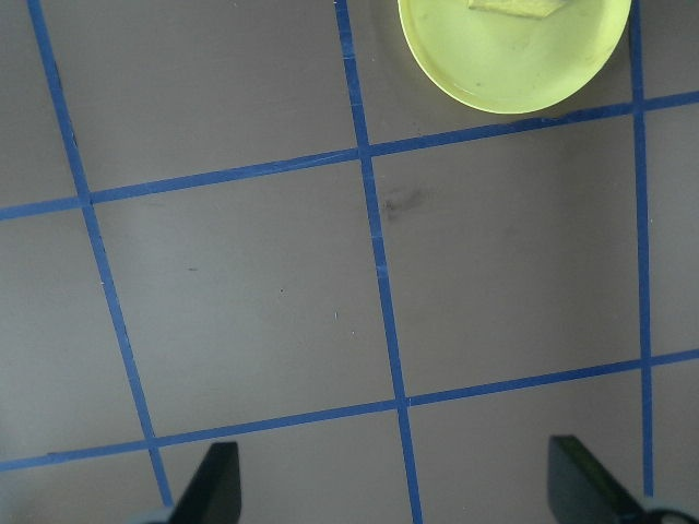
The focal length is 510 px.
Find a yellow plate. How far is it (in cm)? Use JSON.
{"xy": [500, 62], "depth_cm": 41.6}
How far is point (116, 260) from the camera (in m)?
0.446
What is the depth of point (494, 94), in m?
0.420
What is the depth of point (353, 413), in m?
0.488
